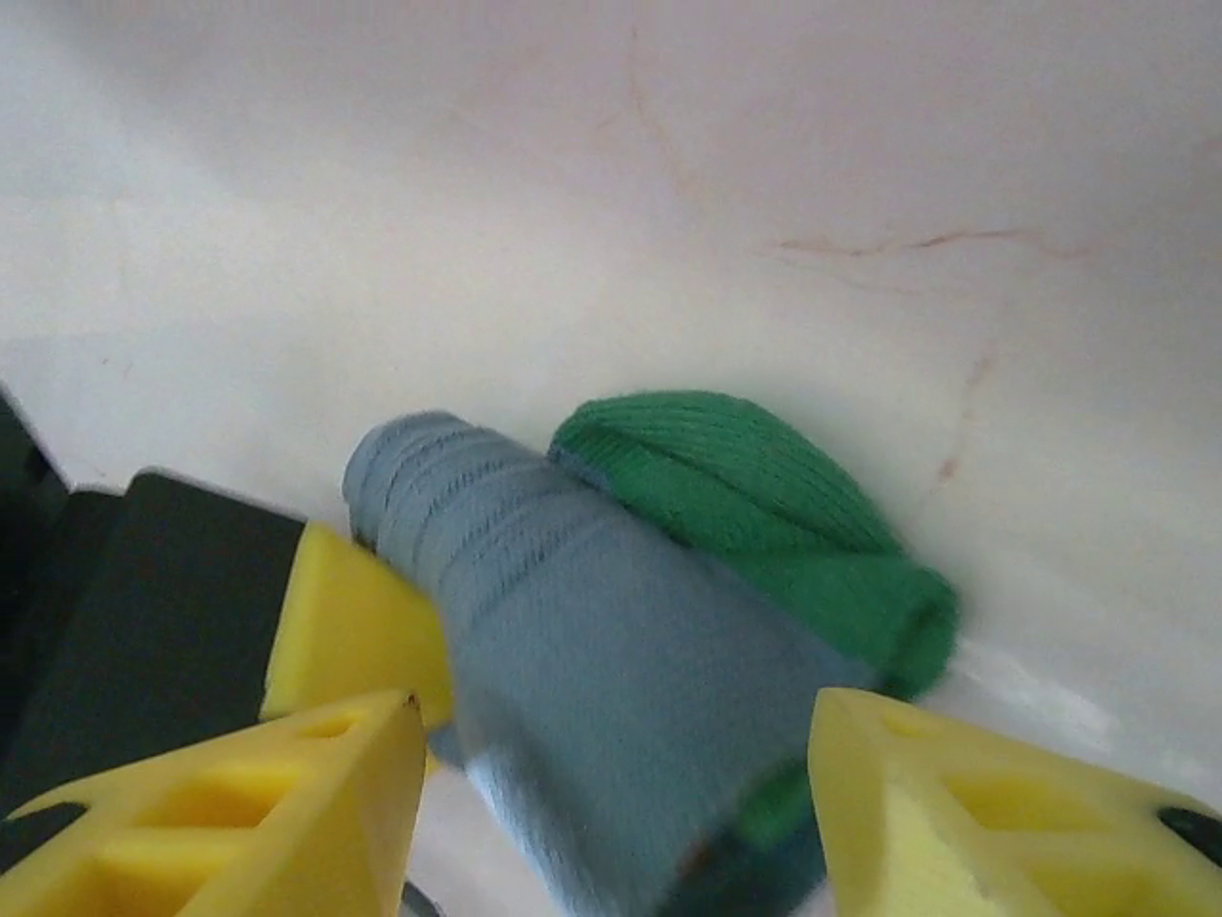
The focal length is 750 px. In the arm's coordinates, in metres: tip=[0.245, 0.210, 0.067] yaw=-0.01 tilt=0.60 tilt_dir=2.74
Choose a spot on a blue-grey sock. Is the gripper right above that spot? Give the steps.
Blue-grey sock: pixel (634, 686)
Where the gripper would land: (652, 694)
Gap right in the picture ~ -0.003 m
Gap up in the picture ~ 0.000 m
Picture right, in the arm's axes = (cos(yaw), sin(yaw)) = (cos(-0.01), sin(-0.01)) = (1.000, -0.010)
Picture up, in the arm's axes = (-sin(yaw), cos(yaw)) = (0.010, 1.000)
Move = gap right * picture right + gap up * picture up = -0.003 * (1.000, -0.010) + 0.000 * (0.010, 1.000) = (-0.003, 0.000) m
Target = tip + move = (0.245, 0.210) + (-0.003, 0.000) = (0.242, 0.210) m
Distance to move = sqrt((-0.003)**2 + 0.000**2) = 0.003 m
Lined up (within 0.02 m)? 0.003 < 0.02, so yes
